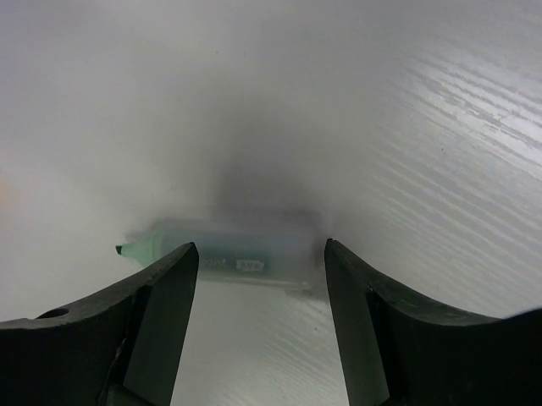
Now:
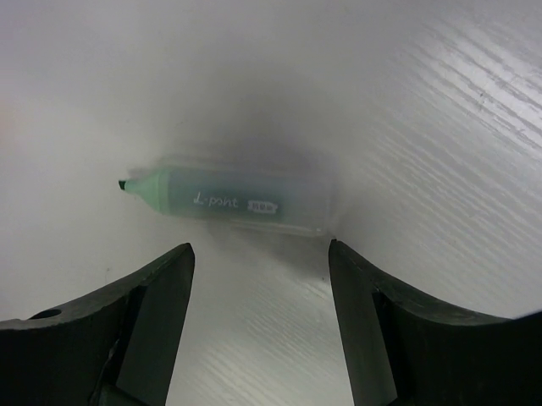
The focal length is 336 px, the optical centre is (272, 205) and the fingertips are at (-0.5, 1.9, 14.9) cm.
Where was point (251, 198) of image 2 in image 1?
[239, 257]
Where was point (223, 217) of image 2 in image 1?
[214, 276]
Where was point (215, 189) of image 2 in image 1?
[205, 250]
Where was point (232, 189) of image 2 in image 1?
[221, 249]
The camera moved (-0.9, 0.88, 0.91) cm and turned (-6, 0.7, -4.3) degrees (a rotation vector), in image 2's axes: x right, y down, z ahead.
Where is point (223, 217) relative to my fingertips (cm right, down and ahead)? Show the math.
Match in image 1: (214, 276)
Lens distortion: small
Without the rotation = (214, 276) rotated by (6, -0.7, 4.3) degrees = (207, 235)
Disparity in y = 235 - 217 = 18 px
Pixels from centre = 235 - 205 = 30 px
Depth = (focal length · move down - pixels from centre · move ahead) / disparity = (336 · 0.88 - 30 · 0.91) / 18 = (295.68 - 27.3) / 18 = 268.38 / 18 = 14.9 cm
Right of the camera = (x - centre x) · depth / focal length = (223 - 272) · 14.9 / 336 = -2.2 cm
Down from the camera = (y - centre y) · depth / focal length = (217 - 205) · 14.9 / 336 = 0.5 cm
From the fingertips = (right, down, depth) - fingertips = (-2.2, 0.5, 14.9) - (-0.5, 1.9, 14.9) = (-1.7, -1.4, 0.0) cm
Is that point where the fingertips would close? maybe
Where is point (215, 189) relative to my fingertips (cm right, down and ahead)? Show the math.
Match in image 1: (205, 250)
Lens distortion: small
Without the rotation = (205, 250) rotated by (6, -0.7, 4.3) degrees = (199, 209)
Disparity in y = 209 - 189 = 20 px
Pixels from centre = 209 - 205 = 4 px
Depth = (focal length · move down - pixels from centre · move ahead) / disparity = (336 · 0.88 - 4 · 0.91) / 20 = (295.68 - 3.64) / 20 = 292.04 / 20 = 14.6 cm
Right of the camera = (x - centre x) · depth / focal length = (215 - 272) · 14.6 / 336 = -2.5 cm
Down from the camera = (y - centre y) · depth / focal length = (189 - 205) · 14.6 / 336 = -0.7 cm
From the fingertips = (right, down, depth) - fingertips = (-2.5, -0.7, 14.6) - (-0.5, 1.9, 14.9) = (-2.0, -2.6, -0.3) cm
Is that point where the fingertips would close? no
